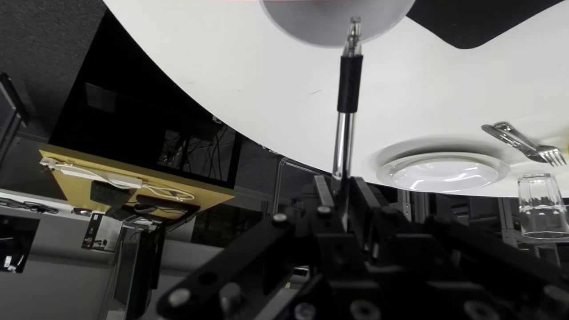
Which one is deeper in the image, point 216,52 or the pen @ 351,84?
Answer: Farther: point 216,52
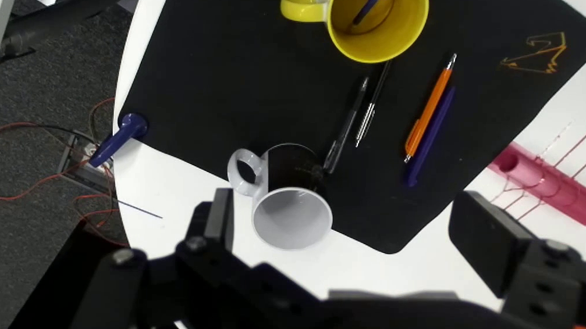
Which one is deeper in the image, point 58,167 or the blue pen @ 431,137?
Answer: Farther: point 58,167
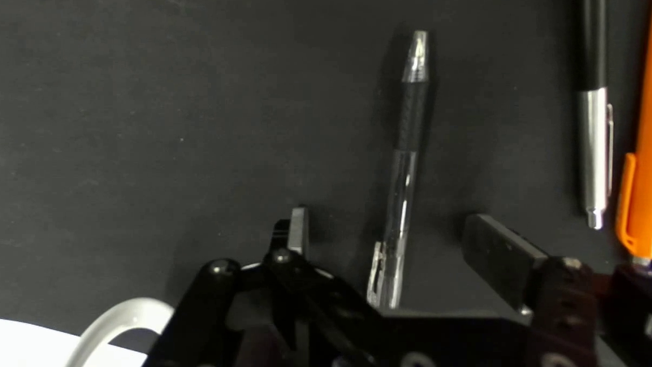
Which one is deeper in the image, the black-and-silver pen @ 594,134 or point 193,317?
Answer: Farther: the black-and-silver pen @ 594,134
